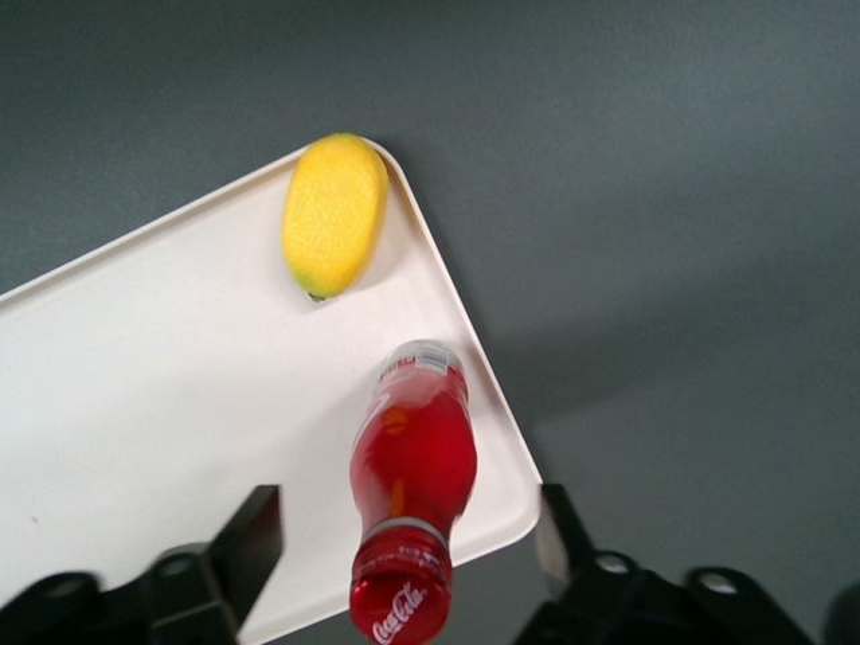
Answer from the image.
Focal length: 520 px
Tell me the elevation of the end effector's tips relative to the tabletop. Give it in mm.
158 millimetres
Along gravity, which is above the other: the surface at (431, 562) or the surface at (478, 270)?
The surface at (431, 562)
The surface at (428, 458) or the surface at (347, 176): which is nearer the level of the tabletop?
The surface at (347, 176)
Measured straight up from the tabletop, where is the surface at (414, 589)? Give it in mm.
182 millimetres
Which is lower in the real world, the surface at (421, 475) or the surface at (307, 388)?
The surface at (307, 388)
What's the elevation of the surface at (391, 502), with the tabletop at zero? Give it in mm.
163 millimetres
